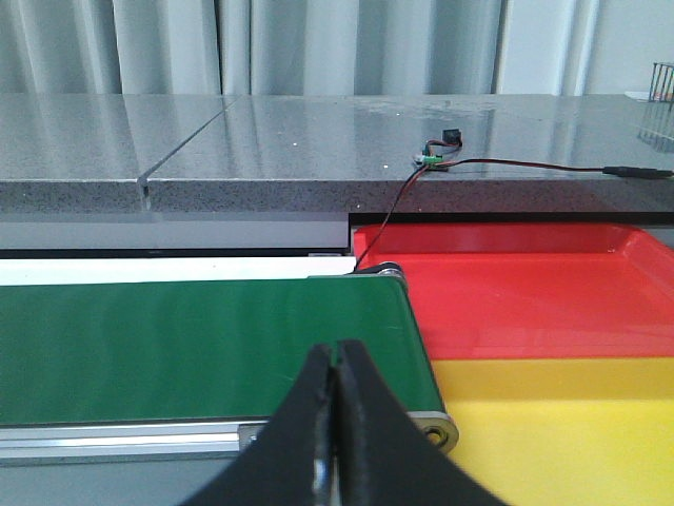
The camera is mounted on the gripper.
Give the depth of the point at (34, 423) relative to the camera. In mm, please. 270 millimetres.
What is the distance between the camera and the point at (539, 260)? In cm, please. 58 centimetres.
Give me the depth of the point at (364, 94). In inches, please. 48 inches.
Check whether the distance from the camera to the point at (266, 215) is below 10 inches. No.
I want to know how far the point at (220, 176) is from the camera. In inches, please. 22 inches.
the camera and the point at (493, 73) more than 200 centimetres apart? No.
